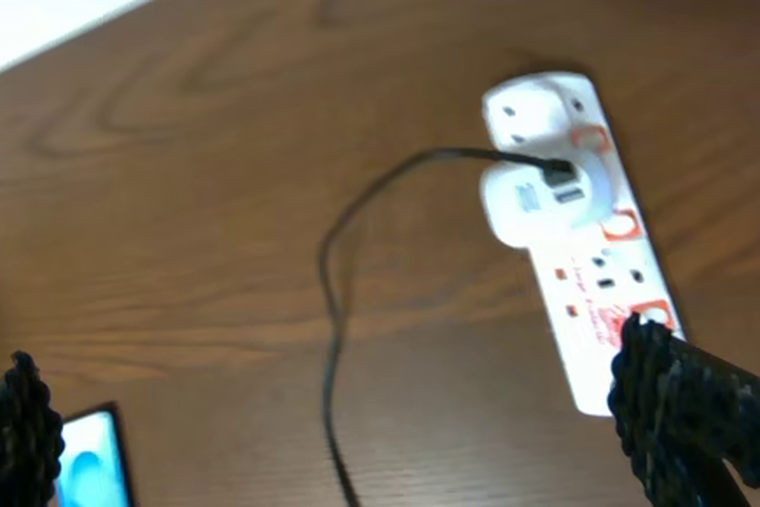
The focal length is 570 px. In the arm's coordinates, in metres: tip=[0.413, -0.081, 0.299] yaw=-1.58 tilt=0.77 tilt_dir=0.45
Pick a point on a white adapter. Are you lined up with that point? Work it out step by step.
White adapter: at (570, 217)
Spot straight below the gripper: (502, 352)
Offset right in the image ≈ 0.047 m
Offset up in the image ≈ 0.074 m
Image right, in the arm's axes = (cos(yaw), sin(yaw)) = (cos(-1.58), sin(-1.58)) = (-0.009, -1.000)
Image up, in the arm's axes = (-sin(yaw), cos(yaw)) = (1.000, -0.009)
Move = offset right × image right + offset up × image up = 0.047 × (-0.009, -1.000) + 0.074 × (1.000, -0.009) = (0.074, -0.048) m
Goal = tip + move = (0.413, -0.081) + (0.074, -0.048) = (0.487, -0.129) m
Length of the move = √(0.074² + (-0.048)²) = 0.088 m
Lined up (within 0.02 m)? 0.088 ≥ 0.02, so no
